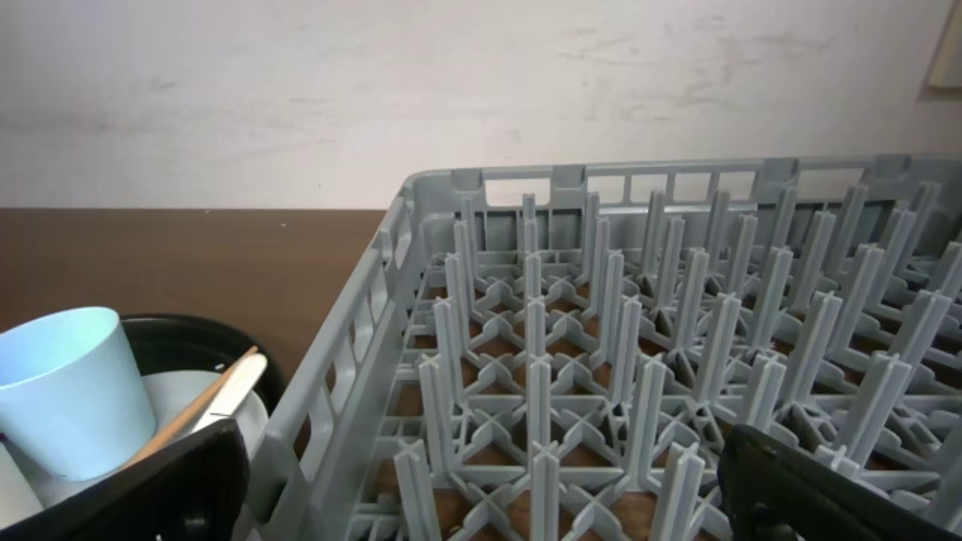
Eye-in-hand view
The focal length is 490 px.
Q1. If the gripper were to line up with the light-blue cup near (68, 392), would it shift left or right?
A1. left

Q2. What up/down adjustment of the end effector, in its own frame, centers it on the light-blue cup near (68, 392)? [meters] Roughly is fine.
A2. 0.10 down

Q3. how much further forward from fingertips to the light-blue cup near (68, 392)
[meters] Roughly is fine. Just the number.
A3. 0.13

